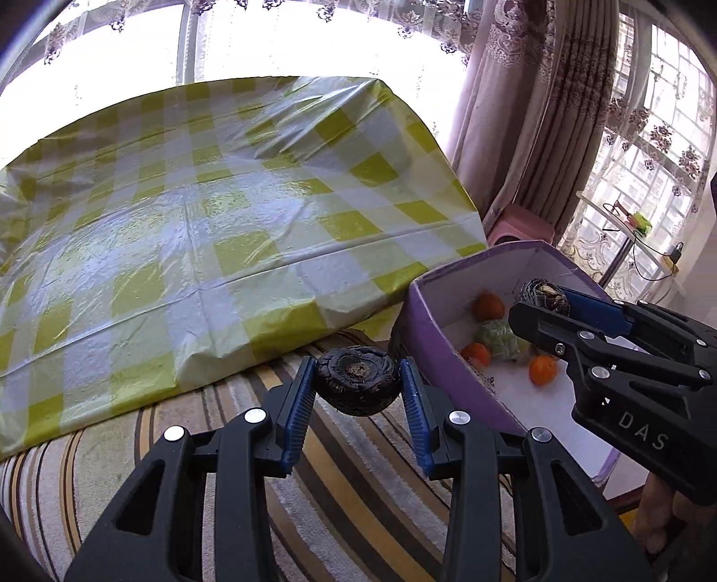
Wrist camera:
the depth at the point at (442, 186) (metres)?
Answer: 0.372
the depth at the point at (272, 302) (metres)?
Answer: 0.200
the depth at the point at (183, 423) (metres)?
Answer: 0.119
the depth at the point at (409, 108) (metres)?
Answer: 0.360
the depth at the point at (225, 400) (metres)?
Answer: 0.141
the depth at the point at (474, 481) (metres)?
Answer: 0.050
